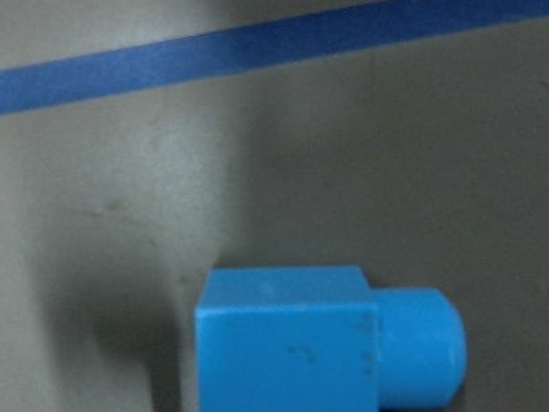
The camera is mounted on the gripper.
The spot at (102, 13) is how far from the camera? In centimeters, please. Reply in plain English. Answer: In camera coordinates, the spot at (102, 13) has a depth of 14.8cm.
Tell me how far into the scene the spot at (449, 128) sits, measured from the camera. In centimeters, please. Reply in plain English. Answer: The range from the camera to the spot at (449, 128) is 15.1cm.
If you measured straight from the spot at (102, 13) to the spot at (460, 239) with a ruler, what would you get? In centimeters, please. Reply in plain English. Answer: A string stretched from the spot at (102, 13) to the spot at (460, 239) would measure 10.0cm.
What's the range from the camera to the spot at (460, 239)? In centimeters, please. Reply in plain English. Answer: The spot at (460, 239) has a depth from the camera of 15.5cm.
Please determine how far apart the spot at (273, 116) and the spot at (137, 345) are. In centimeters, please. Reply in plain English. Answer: The distance from the spot at (273, 116) to the spot at (137, 345) is 6.6cm.
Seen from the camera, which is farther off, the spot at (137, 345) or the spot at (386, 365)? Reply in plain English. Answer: Between the spot at (386, 365) and the spot at (137, 345), the one that lies farther from the camera is the spot at (137, 345).
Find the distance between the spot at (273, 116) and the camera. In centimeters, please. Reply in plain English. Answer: Looking through the camera, the spot at (273, 116) is about 15.1cm away.
